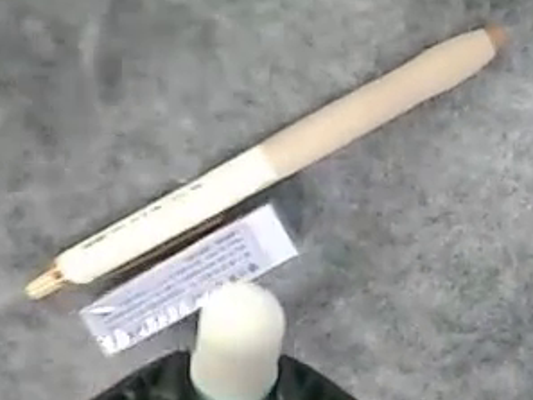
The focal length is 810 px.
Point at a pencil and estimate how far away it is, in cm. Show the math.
Pixel: (266, 162)
Edges: (26, 295), (499, 36)
Size in pixels = √((499 - 26)² + (295 - 36)²) = 539 px
Physical size ≈ 15.0 cm
Distance = focal length × physical size / size in pixels = 810 × 15.0 / 539 = 22.5 cm
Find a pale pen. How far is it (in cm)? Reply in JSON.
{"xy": [232, 339], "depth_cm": 12.1}
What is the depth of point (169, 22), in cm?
21.2
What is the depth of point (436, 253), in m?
0.225
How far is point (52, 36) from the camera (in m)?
0.215
